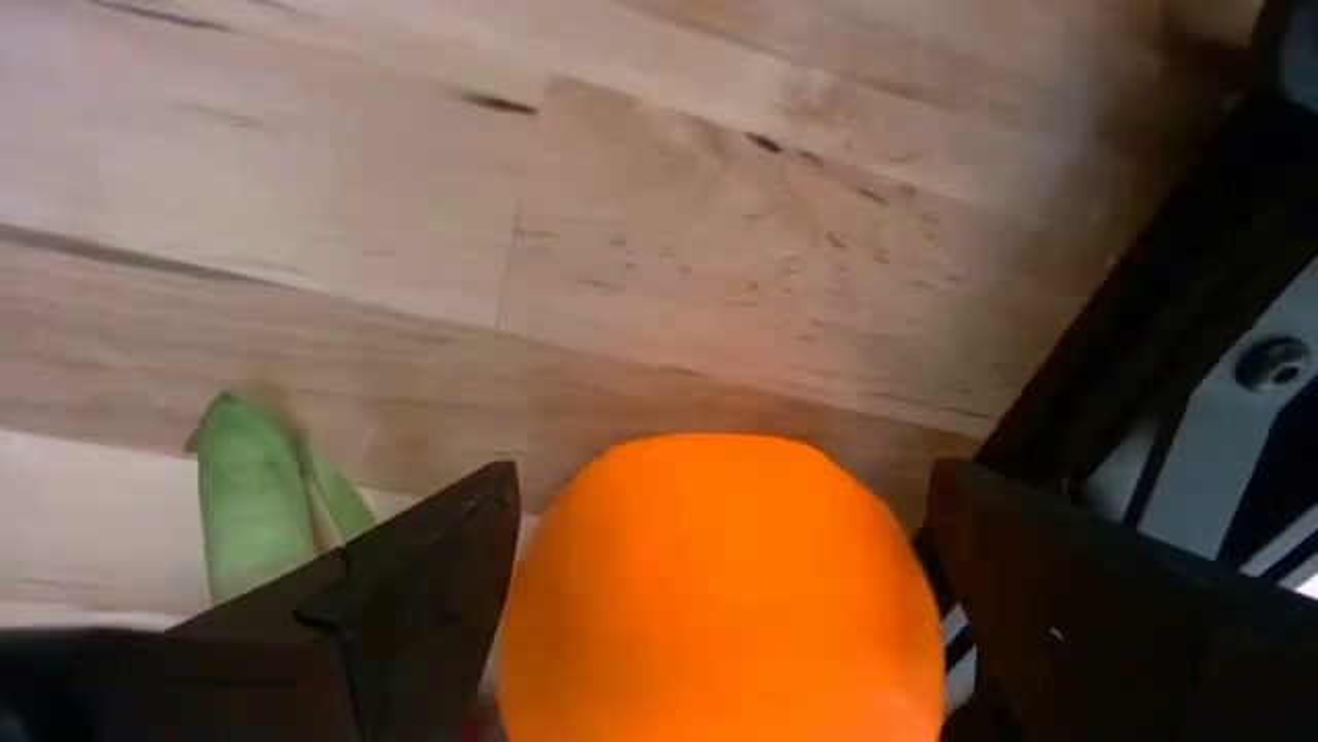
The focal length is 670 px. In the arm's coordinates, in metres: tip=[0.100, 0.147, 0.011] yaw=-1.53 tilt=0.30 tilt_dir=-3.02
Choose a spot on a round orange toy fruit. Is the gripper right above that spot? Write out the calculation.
Round orange toy fruit: pixel (721, 617)
Going straight down, the gripper lands at: (736, 482)
Error right in the picture ≈ -0.004 m
Error up in the picture ≈ -0.006 m
Picture right, in the arm's axes = (cos(yaw), sin(yaw)) = (cos(-1.53), sin(-1.53)) = (0.041, -0.999)
Picture up, in the arm's axes = (-sin(yaw), cos(yaw)) = (0.999, 0.041)
Move = error right × picture right + error up × picture up = -0.004 × (0.041, -0.999) + (-0.006) × (0.999, 0.041) = (-0.006, 0.004) m
New position = tip + move = (0.100, 0.147) + (-0.006, 0.004) = (0.094, 0.151) m
Distance to move = √((-0.006)² + 0.004²) = 0.007 m
Lined up (within 0.02 m)? 0.007 < 0.02, so yes
